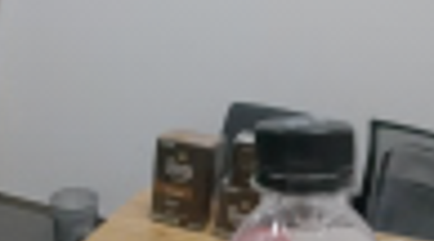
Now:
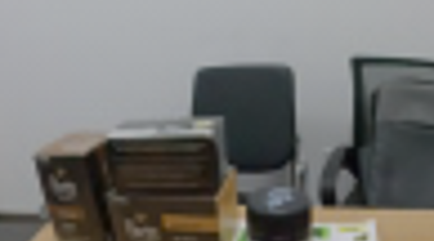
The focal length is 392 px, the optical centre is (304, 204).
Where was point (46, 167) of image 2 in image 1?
[168, 149]
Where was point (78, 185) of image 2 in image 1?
[195, 170]
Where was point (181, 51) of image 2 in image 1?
[216, 82]
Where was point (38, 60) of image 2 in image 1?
[76, 56]
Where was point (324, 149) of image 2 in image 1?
hidden
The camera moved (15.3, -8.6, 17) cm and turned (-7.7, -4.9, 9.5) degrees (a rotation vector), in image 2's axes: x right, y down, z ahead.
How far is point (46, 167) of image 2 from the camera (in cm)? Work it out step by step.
Same point in image 1: (168, 149)
Lens distortion: too large to triangulate
Depth ≈ 42.8 cm
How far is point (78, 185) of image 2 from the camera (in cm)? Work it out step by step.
Same point in image 1: (195, 170)
Lens distortion: too large to triangulate
Depth ≈ 43.9 cm
